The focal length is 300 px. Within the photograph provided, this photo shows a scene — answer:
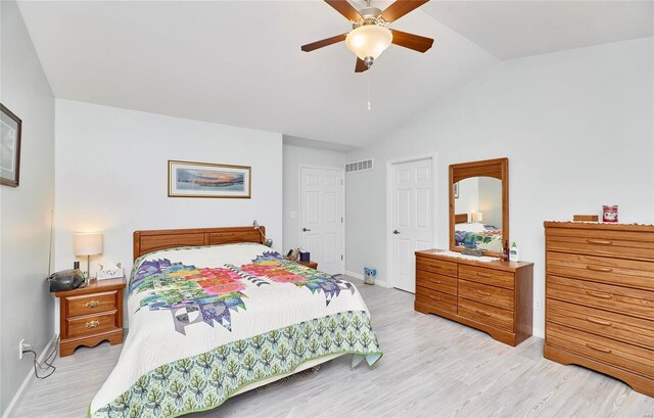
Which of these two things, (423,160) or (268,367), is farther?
(423,160)

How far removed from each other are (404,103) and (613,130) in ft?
7.21

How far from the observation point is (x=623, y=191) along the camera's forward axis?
2.62 m

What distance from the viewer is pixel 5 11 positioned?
74.4 inches

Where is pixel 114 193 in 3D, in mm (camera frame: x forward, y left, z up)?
(3332, 2387, 173)

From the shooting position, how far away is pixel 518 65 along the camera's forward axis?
3293mm

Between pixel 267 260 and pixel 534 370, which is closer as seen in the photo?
pixel 534 370

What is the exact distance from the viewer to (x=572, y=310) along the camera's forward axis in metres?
2.54

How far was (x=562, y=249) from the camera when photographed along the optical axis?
2600 mm

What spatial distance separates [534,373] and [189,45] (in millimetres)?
4070

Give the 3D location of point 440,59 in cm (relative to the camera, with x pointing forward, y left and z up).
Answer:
(329, -127, 166)

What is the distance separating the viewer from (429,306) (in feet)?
12.2

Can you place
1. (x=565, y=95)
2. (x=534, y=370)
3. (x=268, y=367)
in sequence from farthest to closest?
(x=565, y=95), (x=534, y=370), (x=268, y=367)

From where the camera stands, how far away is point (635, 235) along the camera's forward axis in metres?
2.22

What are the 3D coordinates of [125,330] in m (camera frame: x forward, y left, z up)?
(3.21, 2.19, -1.32)

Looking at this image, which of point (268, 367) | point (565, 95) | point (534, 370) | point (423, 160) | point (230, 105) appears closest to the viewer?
point (268, 367)

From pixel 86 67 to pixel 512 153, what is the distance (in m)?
4.43

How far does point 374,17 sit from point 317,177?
3660 mm

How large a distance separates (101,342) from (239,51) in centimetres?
317

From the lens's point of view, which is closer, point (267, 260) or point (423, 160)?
point (267, 260)

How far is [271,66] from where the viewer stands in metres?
3.06

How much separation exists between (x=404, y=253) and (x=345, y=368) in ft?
8.20

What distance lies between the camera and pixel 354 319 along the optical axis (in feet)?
7.96
